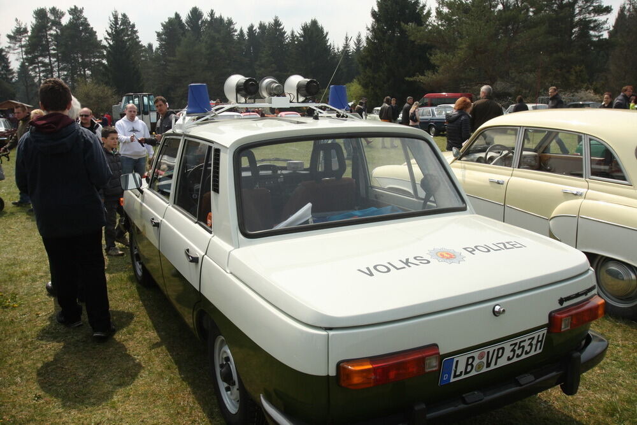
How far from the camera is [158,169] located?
4180mm

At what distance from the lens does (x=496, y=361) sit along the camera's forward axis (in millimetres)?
2164

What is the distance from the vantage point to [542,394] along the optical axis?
10.2 feet

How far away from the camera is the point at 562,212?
4.43 m

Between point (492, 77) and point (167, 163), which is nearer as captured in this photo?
point (167, 163)

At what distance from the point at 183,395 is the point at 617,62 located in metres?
57.3

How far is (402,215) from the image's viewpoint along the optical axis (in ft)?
9.71

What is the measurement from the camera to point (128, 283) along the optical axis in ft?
17.1

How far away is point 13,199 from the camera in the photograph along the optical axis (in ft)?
33.3

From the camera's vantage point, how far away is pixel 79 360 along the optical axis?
3.68 metres

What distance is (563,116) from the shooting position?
16.1 ft

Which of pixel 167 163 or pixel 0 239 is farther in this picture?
pixel 0 239

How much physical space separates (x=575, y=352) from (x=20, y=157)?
379 cm

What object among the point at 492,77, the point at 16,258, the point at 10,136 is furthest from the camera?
the point at 492,77

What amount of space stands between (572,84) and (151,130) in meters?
32.9

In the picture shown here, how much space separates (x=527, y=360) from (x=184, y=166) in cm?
248

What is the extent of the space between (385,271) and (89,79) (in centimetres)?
6807

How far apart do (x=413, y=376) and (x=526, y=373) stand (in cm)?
74

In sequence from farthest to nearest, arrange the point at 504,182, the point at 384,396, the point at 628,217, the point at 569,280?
1. the point at 504,182
2. the point at 628,217
3. the point at 569,280
4. the point at 384,396

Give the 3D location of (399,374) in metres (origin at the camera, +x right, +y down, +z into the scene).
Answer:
(0.31, 0.63, 1.91)

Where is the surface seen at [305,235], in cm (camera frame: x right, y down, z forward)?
(-7, 12, 265)

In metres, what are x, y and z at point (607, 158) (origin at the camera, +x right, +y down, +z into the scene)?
(2.53, -0.47, 4.31)
